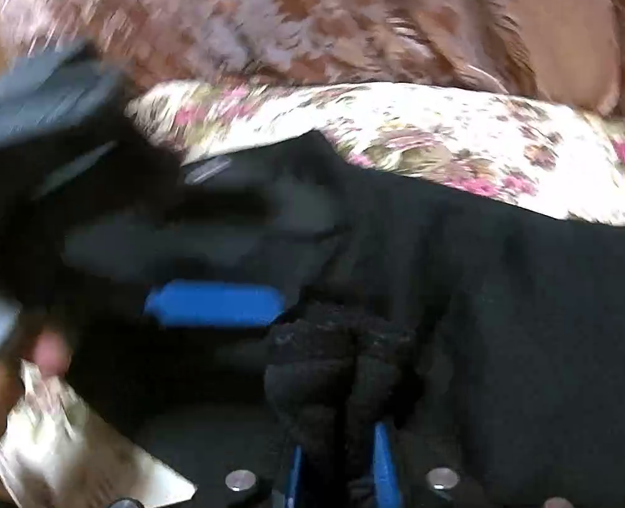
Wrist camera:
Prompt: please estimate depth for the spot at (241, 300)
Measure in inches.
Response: 6.7 inches

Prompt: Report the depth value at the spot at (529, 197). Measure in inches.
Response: 10.1 inches

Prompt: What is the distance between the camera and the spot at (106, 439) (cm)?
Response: 17.7 centimeters

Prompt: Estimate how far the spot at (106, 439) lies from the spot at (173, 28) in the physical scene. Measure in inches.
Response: 24.7 inches

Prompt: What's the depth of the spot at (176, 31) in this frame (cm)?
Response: 54.9 centimeters

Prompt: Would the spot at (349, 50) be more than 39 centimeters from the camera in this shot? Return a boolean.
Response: True

